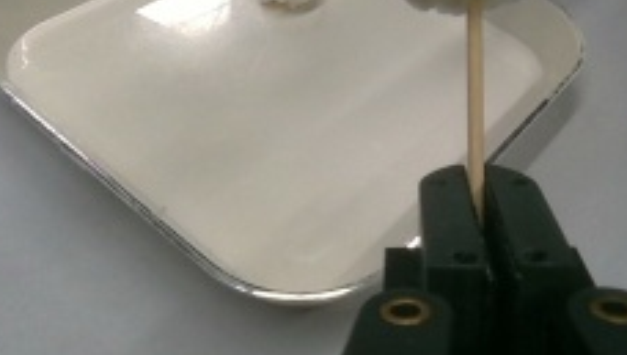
Pixel column 603, row 144 has a depth from the camera of 18 cm.
The distance between the camera and pixel column 218, row 254 comes out to 15 cm.
Along the camera's viewing axis, pixel column 92, row 31 is 20 cm out.
From the viewpoint of this photo, pixel column 617, row 70 is 21 cm away.
From the look of it, pixel column 83, row 34 is 20 cm from the camera.
The distance between the camera and pixel column 501, row 185 comes out to 9 cm.
Pixel column 160, row 70 sits 19 cm from the camera.
Taking depth into account, pixel column 83, row 34 and pixel column 218, row 254 are 9 cm apart.
